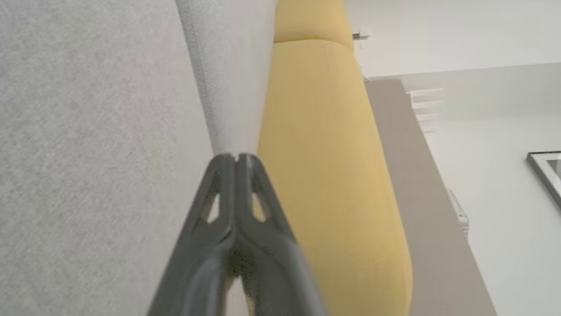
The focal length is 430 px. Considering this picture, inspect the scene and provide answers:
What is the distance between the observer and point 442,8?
2731mm

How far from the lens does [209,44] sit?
63.0cm

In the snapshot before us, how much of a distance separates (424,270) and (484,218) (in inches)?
27.73

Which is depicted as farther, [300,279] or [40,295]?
[40,295]

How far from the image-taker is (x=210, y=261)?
72 mm

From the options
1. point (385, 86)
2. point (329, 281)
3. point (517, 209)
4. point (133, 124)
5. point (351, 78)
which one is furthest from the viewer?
point (385, 86)

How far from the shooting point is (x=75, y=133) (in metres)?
0.206

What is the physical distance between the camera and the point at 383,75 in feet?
6.867

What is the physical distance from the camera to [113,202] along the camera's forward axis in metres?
0.242

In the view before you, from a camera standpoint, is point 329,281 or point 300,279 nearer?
point 300,279

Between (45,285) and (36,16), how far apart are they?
12.3 cm

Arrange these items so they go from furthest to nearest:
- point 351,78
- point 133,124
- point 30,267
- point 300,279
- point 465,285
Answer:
point 351,78, point 465,285, point 133,124, point 30,267, point 300,279

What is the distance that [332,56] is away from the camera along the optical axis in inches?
61.76

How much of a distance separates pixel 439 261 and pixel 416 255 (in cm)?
5.9

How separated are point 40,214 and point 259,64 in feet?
2.736

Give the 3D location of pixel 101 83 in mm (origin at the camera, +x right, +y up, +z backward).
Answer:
(-103, 43, -233)

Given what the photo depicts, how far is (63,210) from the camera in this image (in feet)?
0.642

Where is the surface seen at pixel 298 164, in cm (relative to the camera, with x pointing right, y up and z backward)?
(4.3, -1.5, -106.1)

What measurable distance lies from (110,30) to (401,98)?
178.6cm

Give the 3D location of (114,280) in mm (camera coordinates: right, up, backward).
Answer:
(-96, -71, -241)

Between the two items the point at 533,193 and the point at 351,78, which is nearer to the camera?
the point at 351,78

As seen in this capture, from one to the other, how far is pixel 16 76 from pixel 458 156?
210.3 cm

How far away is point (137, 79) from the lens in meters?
0.280
